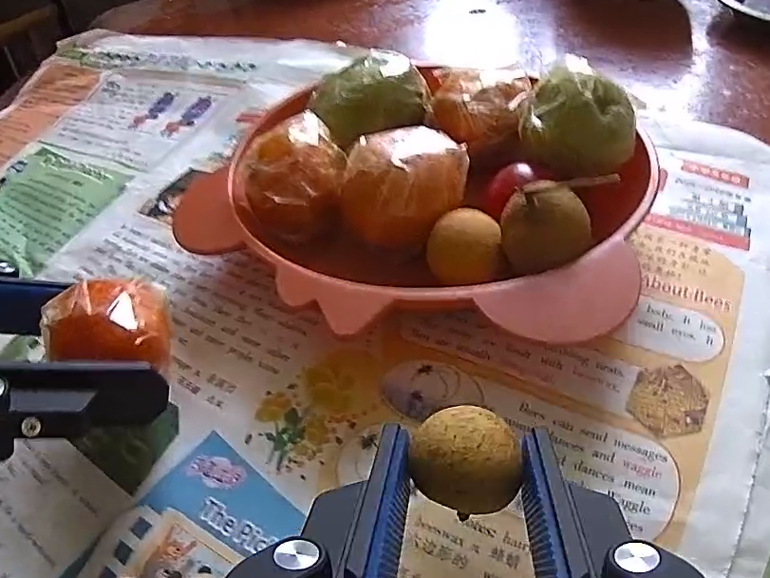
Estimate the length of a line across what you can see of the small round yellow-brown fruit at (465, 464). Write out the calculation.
Physical size ≈ 2.4 cm
Edges: (465, 404), (465, 520)
Apparent size = 520 - 404 = 116 px
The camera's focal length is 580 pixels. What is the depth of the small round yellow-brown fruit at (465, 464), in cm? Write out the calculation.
Depth = focal length × physical size / apparent size = 580 × 2.4 / 116 = 12.0 cm
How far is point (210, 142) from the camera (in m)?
0.264
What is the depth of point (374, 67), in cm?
21.0
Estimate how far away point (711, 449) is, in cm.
14.6
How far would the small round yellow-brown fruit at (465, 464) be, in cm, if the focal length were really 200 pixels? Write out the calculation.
Depth = focal length × physical size / apparent size = 200 × 2.4 / 116 = 4.1 cm
